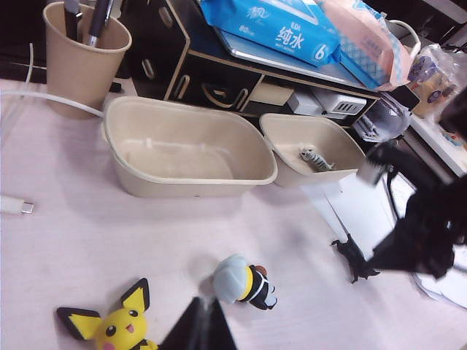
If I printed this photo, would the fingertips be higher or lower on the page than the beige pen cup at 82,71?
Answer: lower
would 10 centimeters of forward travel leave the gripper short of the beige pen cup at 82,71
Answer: yes
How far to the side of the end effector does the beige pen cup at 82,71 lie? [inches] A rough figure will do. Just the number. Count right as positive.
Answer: -5
